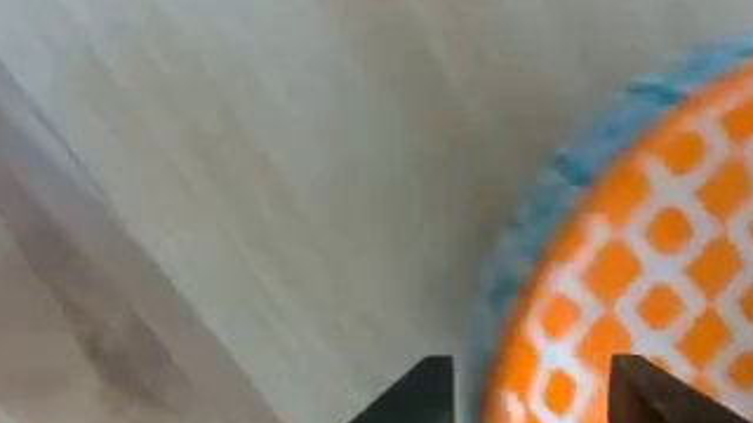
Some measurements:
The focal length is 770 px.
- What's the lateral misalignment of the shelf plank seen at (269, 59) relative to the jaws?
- Left by 0.050 m.
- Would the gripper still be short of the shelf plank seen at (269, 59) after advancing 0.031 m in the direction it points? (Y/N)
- Y.
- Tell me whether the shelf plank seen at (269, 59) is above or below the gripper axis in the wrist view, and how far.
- Up by 0.042 m.
